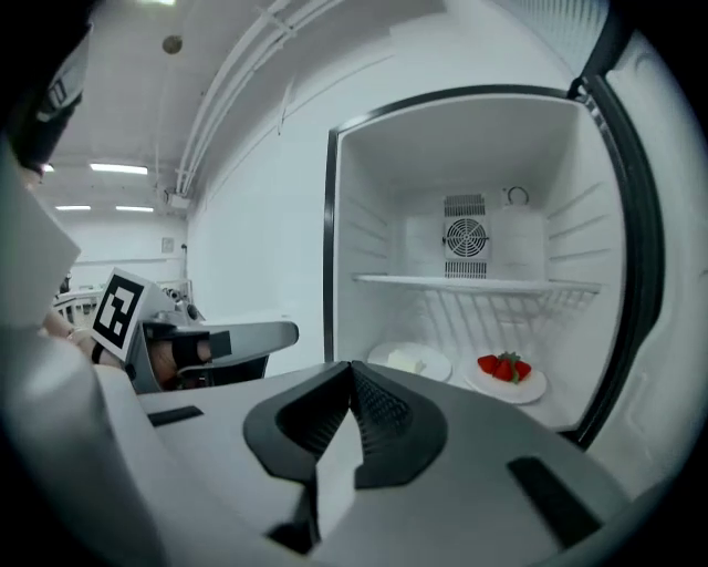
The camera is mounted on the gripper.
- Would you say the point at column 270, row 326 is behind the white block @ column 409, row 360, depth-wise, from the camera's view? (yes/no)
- no
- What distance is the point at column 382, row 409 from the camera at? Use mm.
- 73 millimeters
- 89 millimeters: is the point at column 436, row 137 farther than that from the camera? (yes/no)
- yes
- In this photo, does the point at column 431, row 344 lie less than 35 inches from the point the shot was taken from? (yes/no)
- yes
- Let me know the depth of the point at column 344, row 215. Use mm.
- 247 millimeters
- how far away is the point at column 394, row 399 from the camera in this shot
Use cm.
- 6.7 centimeters
